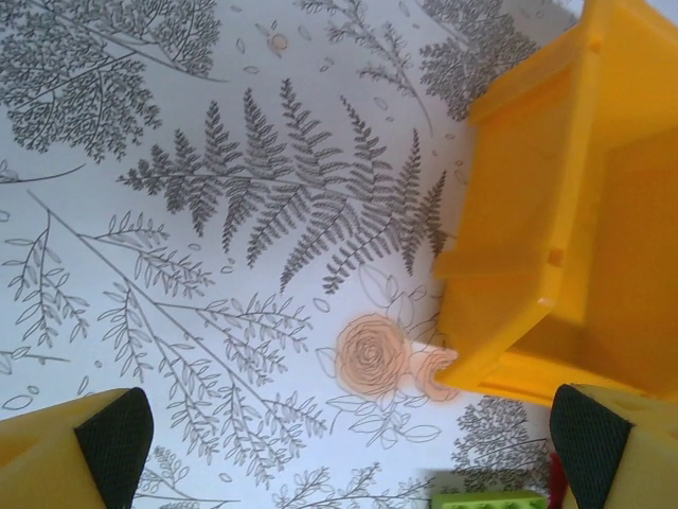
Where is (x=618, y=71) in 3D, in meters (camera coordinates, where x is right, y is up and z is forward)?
(0.140, 0.093, 0.207)

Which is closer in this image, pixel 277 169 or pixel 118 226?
pixel 118 226

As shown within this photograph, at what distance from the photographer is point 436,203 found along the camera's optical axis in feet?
0.73

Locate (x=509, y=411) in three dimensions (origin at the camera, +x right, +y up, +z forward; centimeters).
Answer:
(9.2, -8.7, 22.7)

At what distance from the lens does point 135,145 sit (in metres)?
0.17

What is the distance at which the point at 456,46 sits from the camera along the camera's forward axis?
0.781 feet

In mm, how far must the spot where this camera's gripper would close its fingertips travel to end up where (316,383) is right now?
102

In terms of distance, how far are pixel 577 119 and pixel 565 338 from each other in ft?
0.45

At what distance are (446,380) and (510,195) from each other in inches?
3.44

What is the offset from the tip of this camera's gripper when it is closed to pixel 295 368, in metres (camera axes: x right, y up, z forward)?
(-0.024, -0.018, 0.096)

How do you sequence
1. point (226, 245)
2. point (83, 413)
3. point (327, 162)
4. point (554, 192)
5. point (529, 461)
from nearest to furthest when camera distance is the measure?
point (83, 413), point (554, 192), point (226, 245), point (327, 162), point (529, 461)

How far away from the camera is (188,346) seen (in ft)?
0.57

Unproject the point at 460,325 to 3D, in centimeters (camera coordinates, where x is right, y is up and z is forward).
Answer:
(5.4, -3.2, 19.0)

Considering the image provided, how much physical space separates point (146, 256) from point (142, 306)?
0.070 feet

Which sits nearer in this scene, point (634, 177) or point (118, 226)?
point (118, 226)

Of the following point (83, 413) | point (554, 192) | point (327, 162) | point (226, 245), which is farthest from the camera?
point (327, 162)

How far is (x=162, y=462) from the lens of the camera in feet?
0.55

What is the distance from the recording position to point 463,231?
0.22 m

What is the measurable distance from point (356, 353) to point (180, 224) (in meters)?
0.10

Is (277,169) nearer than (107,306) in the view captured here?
No

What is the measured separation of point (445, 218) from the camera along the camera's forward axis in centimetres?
22.5

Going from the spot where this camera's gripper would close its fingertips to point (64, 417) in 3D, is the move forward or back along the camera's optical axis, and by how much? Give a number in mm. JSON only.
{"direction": "back", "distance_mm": 18}

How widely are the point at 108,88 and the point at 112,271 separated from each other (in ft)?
0.26

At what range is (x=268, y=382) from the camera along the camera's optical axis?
0.18 m

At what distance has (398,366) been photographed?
0.679ft

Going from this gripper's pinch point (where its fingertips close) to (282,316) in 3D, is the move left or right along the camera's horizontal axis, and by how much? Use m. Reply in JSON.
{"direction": "left", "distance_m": 0.029}

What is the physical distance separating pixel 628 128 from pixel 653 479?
24.6 cm
